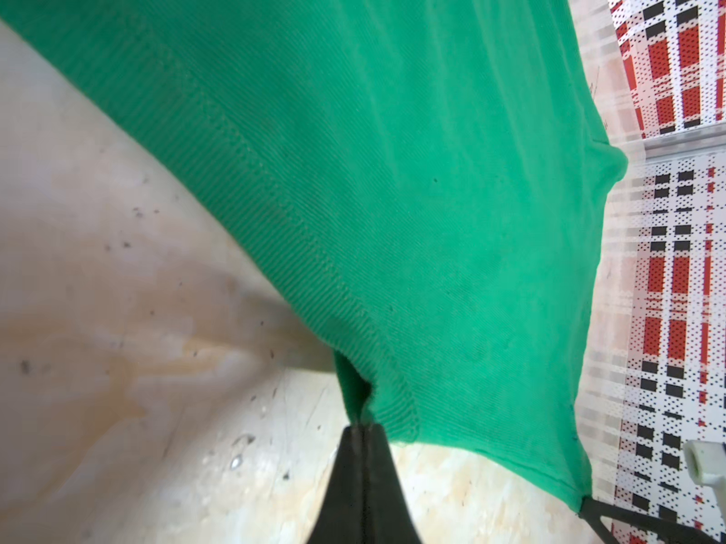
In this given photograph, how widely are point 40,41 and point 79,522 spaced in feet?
0.359

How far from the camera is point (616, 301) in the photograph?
1.601ft

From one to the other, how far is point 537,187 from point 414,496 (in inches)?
8.35

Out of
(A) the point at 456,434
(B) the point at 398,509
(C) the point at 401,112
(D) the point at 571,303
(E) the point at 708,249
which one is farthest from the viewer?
(E) the point at 708,249

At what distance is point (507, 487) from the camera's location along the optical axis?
24.2 cm

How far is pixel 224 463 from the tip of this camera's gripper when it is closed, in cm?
4.6

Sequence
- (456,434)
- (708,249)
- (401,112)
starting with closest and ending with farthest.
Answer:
1. (401,112)
2. (456,434)
3. (708,249)

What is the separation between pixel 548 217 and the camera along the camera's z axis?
9.85 inches

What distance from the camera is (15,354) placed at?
7.0 cm

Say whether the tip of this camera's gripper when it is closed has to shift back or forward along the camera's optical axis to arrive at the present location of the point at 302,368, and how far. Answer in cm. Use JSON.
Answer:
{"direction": "forward", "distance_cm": 2.4}

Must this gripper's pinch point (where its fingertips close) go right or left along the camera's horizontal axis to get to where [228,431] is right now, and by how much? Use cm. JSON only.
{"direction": "left", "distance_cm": 4.3}

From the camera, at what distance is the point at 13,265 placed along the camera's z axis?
0.225ft

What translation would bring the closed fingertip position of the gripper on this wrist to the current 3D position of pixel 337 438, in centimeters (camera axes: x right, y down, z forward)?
(-1.0, 1.6, 3.6)

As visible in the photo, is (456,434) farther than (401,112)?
Yes

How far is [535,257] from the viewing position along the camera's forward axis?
232 mm

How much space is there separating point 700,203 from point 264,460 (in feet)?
2.880

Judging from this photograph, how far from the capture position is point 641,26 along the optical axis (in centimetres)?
48.5

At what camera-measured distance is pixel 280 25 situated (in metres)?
0.096

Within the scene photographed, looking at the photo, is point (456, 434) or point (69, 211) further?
point (456, 434)

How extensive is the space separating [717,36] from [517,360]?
0.640 m

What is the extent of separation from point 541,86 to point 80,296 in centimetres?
30.2

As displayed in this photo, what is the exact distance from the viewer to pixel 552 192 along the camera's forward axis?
25.6cm

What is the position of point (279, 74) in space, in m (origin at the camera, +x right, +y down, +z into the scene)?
(-0.027, -0.059, 0.097)

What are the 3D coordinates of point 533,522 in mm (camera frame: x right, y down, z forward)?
(156, 214, 282)

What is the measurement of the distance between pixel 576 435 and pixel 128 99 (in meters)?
0.392

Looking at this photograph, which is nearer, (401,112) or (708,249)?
(401,112)

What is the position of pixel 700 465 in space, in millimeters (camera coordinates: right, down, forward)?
(292, 157, 266)
